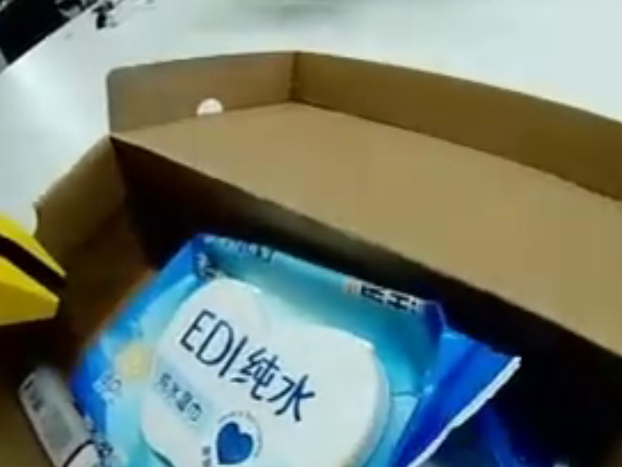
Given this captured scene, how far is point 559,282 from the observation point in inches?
4.98

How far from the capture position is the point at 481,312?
12.6 cm

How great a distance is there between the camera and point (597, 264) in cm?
14.1

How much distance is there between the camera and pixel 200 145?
0.802 feet

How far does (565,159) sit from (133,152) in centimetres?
23.5

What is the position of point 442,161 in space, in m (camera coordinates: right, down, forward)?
(0.067, -0.038, 0.240)

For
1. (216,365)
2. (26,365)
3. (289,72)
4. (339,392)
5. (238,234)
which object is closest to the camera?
(339,392)

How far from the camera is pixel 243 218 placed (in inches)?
7.83

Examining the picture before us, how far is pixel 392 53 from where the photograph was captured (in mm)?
420

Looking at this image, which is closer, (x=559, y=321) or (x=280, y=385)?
(x=559, y=321)

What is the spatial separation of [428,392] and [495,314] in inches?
1.10

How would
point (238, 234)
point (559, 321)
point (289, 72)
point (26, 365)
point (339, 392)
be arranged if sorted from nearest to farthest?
point (559, 321), point (339, 392), point (238, 234), point (26, 365), point (289, 72)

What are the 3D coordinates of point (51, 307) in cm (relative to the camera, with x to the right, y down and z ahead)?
(-11.6, 3.0, 19.0)

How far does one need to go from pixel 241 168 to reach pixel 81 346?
15.1 cm

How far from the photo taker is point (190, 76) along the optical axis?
298mm

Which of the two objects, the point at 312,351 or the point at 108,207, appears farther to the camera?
the point at 108,207

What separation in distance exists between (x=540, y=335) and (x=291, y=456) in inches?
3.07

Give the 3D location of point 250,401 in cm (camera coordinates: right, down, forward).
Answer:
(-2.1, 5.4, 14.8)

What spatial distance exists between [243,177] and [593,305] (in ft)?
0.462

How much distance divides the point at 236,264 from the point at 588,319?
13.5 centimetres

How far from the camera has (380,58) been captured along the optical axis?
16.50 inches

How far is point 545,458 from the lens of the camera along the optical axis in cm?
11.5

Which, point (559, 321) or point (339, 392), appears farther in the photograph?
point (339, 392)
